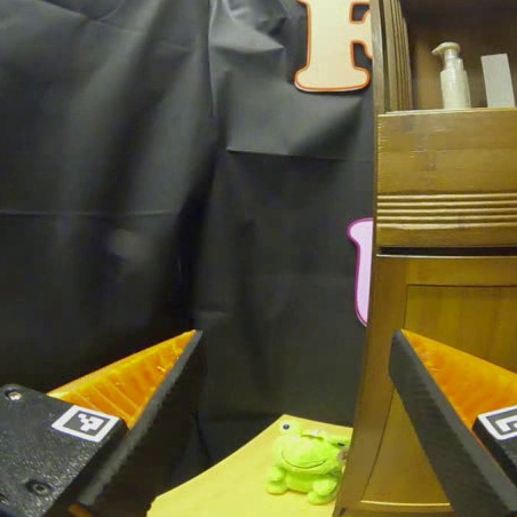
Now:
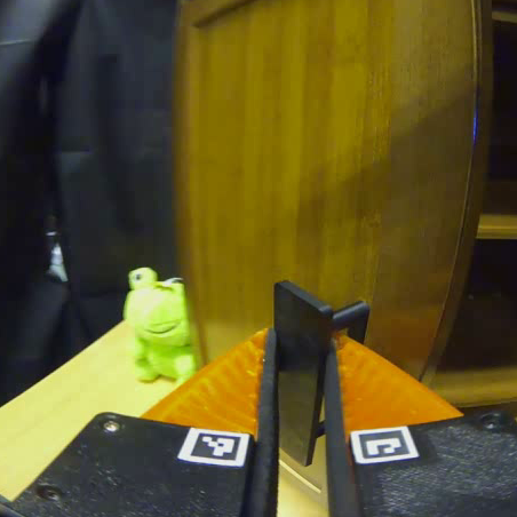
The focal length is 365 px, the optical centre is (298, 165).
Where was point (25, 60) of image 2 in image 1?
[168, 232]
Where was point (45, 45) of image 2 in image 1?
[185, 216]
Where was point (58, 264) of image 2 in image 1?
hidden
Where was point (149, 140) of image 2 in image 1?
[287, 300]
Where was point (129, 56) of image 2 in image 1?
[268, 221]
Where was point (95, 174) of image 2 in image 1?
[233, 330]
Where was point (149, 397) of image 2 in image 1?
out of view
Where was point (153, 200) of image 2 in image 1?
[288, 352]
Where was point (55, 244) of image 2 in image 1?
hidden
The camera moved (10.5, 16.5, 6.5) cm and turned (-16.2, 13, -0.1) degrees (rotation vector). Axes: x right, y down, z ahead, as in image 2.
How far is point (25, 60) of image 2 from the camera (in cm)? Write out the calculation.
Match in image 1: (168, 232)
Lens distortion: too large to triangulate
Depth by eye ~ 46.2 cm
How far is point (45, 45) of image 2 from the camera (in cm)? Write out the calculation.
Match in image 1: (185, 216)
Lens distortion: too large to triangulate
Depth by eye ~ 49.6 cm
